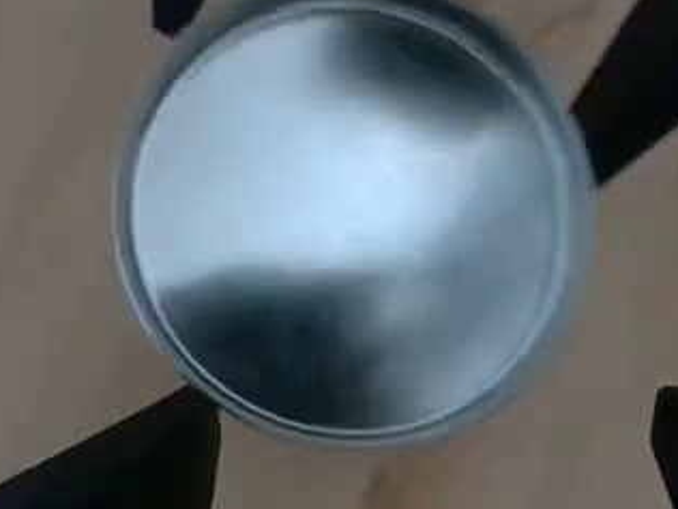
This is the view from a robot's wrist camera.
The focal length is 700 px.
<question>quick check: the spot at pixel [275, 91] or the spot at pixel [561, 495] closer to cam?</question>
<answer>the spot at pixel [275, 91]</answer>
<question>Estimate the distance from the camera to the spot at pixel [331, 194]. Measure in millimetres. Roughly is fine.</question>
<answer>106 millimeters</answer>
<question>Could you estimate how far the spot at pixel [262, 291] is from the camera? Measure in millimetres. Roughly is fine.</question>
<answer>104 millimeters</answer>
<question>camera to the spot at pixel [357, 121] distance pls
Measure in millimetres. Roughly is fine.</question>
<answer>106 millimeters</answer>
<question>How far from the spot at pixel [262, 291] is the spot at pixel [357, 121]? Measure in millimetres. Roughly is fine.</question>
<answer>29 millimeters</answer>
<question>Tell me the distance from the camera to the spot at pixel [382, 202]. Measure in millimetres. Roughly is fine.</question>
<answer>106 millimeters</answer>
